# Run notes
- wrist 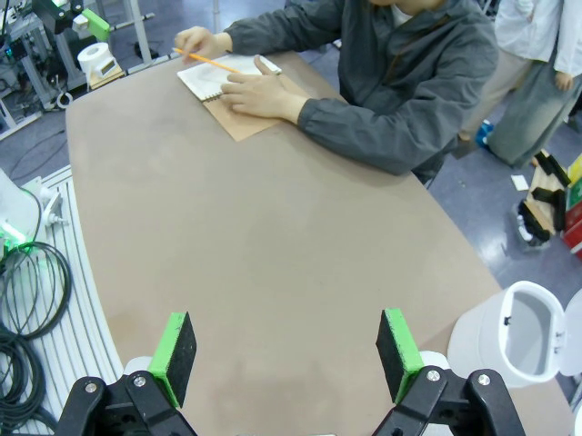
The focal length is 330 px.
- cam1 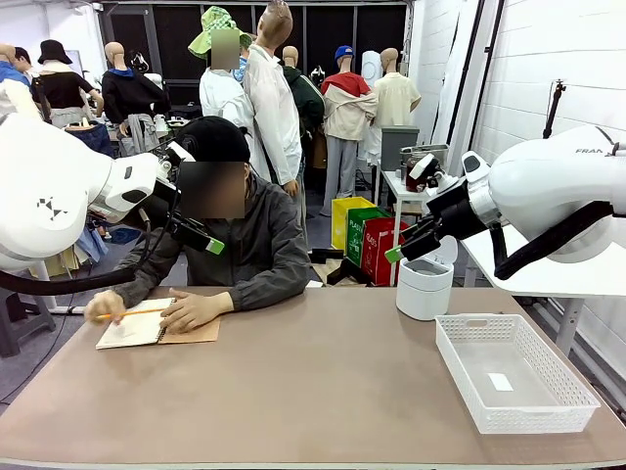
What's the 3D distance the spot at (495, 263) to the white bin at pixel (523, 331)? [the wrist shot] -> My estimate is 137.5cm.
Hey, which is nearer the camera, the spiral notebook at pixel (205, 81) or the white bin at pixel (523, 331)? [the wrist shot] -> Going with the white bin.
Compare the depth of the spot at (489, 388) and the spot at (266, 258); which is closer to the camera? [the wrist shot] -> The spot at (489, 388) is in front.
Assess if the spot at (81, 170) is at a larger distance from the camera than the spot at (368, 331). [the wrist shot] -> Yep.
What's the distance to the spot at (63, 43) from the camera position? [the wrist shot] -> Roughly 153.7cm from the viewpoint.
